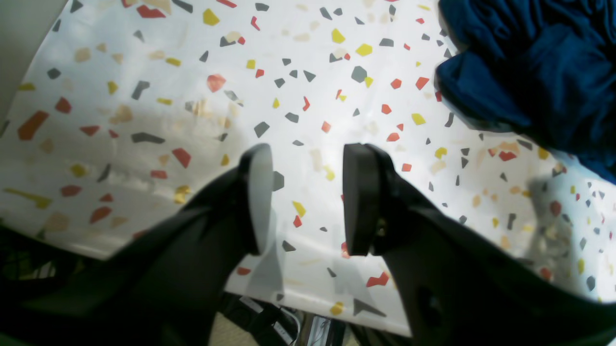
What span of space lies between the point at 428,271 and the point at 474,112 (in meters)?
0.21

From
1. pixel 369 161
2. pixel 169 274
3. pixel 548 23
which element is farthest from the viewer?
pixel 548 23

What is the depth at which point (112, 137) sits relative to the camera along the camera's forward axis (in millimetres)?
171

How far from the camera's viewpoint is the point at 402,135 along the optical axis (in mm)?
216

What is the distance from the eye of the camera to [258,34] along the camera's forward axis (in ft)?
0.67

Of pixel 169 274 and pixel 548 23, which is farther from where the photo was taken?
pixel 548 23

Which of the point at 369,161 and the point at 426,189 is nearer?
the point at 369,161

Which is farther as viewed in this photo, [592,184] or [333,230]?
[592,184]

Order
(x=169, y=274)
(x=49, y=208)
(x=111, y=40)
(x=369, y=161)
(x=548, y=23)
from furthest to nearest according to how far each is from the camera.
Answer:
(x=548, y=23)
(x=111, y=40)
(x=49, y=208)
(x=369, y=161)
(x=169, y=274)

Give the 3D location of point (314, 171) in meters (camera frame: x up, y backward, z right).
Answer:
(0.003, -0.198, 0.002)

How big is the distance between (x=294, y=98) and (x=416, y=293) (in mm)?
163

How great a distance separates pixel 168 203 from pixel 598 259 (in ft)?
1.23

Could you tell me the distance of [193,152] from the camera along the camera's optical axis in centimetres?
18.2

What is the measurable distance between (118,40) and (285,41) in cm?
11.6

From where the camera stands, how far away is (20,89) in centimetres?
15.4

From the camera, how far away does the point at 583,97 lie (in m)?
0.20

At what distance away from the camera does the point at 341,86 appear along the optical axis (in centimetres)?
21.1

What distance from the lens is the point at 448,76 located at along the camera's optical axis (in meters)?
0.22

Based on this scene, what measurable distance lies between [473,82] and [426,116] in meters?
0.05

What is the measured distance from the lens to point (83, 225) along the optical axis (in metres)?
0.15

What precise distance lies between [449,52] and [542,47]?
0.07 m

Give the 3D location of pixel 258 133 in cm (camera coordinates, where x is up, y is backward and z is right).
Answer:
(3.1, -19.3, -4.0)

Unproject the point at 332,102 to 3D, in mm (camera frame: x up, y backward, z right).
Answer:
(58, -208, 16)
